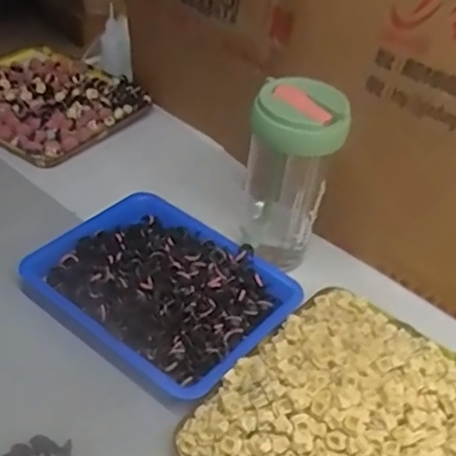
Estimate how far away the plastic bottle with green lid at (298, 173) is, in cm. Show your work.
Edge pixels: (316, 79), (254, 252)
Actual size ≈ 17.6 cm
Apparent size = sqrt((316 - 254)^2 + (252 - 79)^2) = 184 px
Focal length ≈ 580 px
Depth = focal length * actual size / apparent size = 580 * 17.6 / 184 = 55.5 cm
